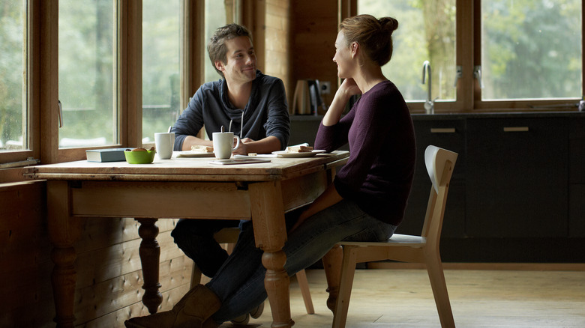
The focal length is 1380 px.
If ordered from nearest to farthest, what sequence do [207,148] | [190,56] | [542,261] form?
[207,148] < [190,56] < [542,261]

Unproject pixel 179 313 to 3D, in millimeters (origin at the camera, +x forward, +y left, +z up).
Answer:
(4004, 327, -433)

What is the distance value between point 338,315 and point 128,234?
1.13 m

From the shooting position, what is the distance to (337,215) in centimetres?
432

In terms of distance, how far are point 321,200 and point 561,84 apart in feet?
15.1

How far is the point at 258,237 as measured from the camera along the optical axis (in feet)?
12.5

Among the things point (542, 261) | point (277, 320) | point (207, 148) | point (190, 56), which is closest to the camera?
point (277, 320)

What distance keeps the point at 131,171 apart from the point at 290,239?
2.11 ft

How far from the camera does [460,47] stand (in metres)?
8.77

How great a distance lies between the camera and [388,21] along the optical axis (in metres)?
4.59

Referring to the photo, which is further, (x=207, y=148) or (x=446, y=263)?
(x=446, y=263)

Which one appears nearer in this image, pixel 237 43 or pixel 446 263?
pixel 237 43

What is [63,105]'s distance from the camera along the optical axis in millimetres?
4684

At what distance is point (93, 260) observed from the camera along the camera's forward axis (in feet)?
15.8

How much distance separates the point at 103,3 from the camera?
5.15 m

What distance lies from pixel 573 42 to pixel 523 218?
1395 mm

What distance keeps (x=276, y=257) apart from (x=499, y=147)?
4.11 meters

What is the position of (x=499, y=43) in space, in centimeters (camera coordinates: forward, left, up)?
(872, -130, 76)

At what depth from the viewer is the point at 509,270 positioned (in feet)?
25.9

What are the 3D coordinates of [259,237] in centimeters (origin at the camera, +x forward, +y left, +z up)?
(380, 9, -20)

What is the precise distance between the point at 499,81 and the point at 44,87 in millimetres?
4807

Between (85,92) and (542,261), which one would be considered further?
(542,261)

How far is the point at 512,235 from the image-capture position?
7.83m
